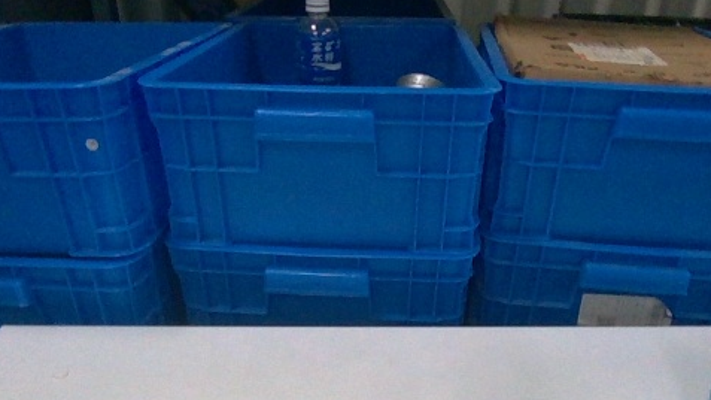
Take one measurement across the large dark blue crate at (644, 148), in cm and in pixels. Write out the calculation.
Real size ≈ 15.7 cm
Opposite edges: (626, 244), (657, 86)
Size in pixels = √((657 - 626)² + (244 - 86)²) = 161 px
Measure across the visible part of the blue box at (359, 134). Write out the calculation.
Real size ≈ 29.2 cm
Opposite edges: (159, 131), (484, 137)
Size in pixels = √((484 - 159)² + (137 - 131)²) = 325 px
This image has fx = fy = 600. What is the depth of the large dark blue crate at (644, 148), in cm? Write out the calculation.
Distance = focal length × real size / size in pixels = 600 × 15.7 / 161 = 58.5 cm
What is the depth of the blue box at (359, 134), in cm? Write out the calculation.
Distance = focal length × real size / size in pixels = 600 × 29.2 / 325 = 53.9 cm
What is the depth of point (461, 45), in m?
0.720
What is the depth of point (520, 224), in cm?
61.2
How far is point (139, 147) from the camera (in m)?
0.551
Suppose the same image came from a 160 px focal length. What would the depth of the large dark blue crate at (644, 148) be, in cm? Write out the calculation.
Distance = focal length × real size / size in pixels = 160 × 15.7 / 161 = 15.6 cm
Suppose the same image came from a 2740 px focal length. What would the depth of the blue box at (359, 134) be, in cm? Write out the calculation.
Distance = focal length × real size / size in pixels = 2740 × 29.2 / 325 = 246.2 cm
